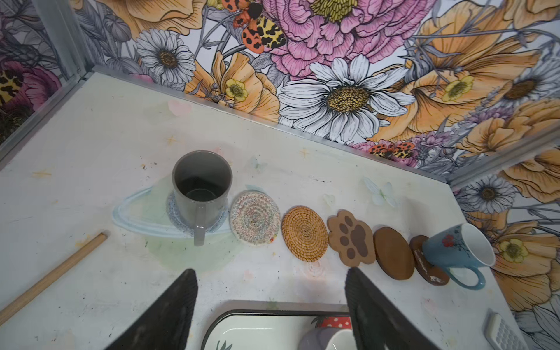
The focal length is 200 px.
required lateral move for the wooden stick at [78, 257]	Left.
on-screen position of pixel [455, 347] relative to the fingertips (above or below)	Below.
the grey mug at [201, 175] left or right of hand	Left.
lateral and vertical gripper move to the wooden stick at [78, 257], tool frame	26.8 cm left, 13.9 cm down.
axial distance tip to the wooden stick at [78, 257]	13.5 cm.
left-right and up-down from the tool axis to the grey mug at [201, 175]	11.9 cm left, 7.3 cm down.
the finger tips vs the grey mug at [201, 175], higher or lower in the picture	Lower.
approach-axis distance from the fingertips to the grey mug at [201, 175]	23.6 cm.
